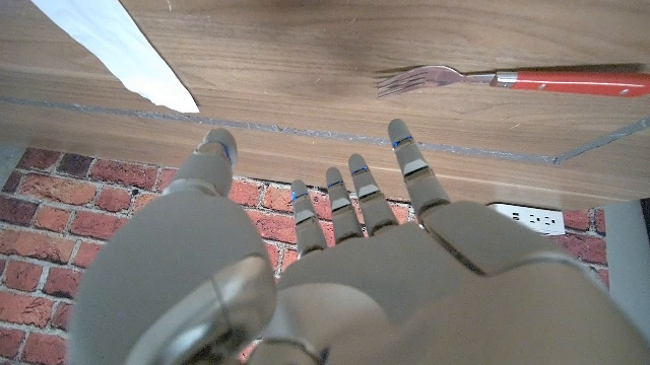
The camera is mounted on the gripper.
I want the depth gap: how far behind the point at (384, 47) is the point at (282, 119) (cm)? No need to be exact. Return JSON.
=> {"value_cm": 13}
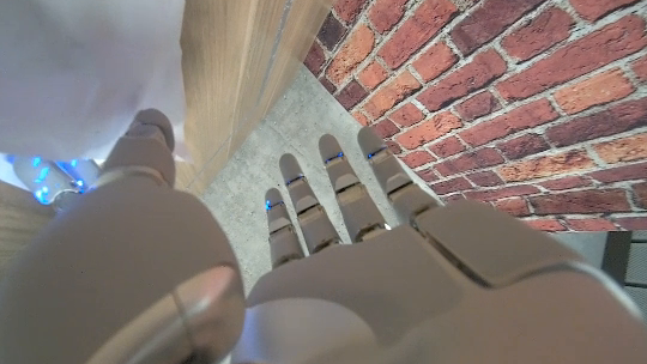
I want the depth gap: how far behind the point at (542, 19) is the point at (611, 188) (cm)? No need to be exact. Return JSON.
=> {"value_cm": 18}
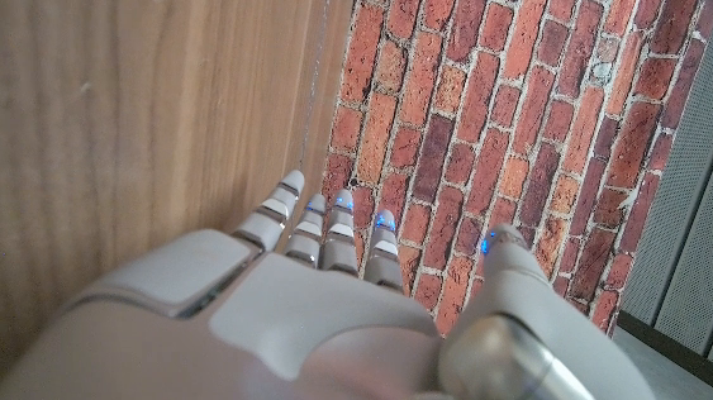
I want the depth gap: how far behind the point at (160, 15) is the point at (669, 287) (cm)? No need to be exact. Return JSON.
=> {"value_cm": 101}
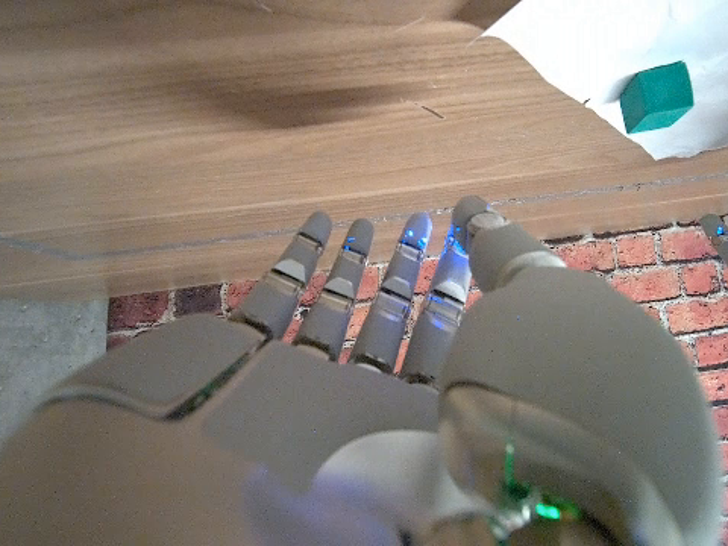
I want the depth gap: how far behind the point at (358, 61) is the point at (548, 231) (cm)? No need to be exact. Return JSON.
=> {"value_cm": 42}
